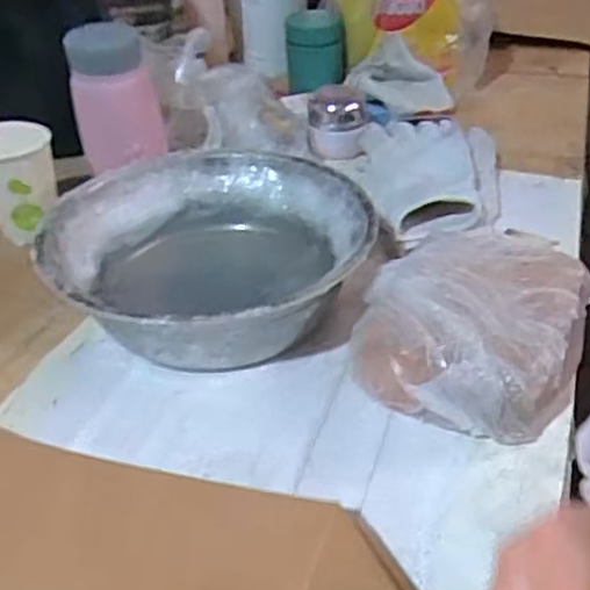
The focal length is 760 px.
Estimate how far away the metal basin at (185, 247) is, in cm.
56.1
